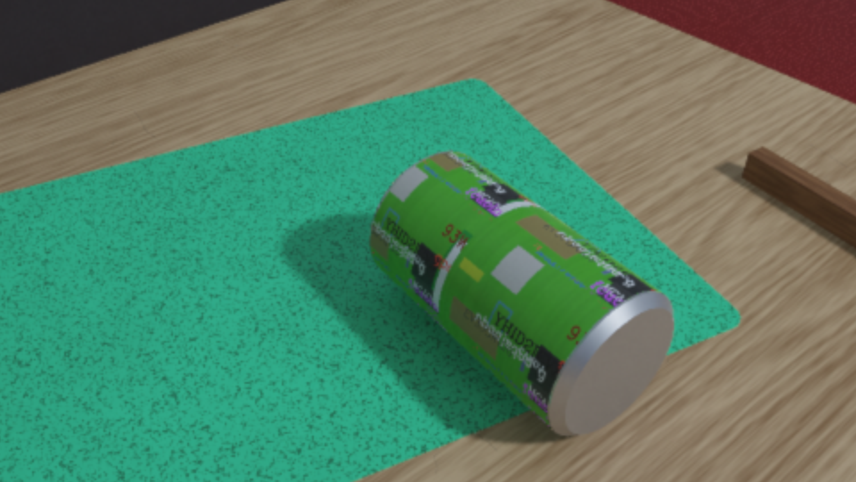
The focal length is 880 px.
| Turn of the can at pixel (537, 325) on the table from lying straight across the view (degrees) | 52 |
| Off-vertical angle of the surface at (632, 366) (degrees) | 0 |
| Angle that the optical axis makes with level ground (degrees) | 40 |
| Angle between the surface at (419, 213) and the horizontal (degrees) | 41 |
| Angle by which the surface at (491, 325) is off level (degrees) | 70 |
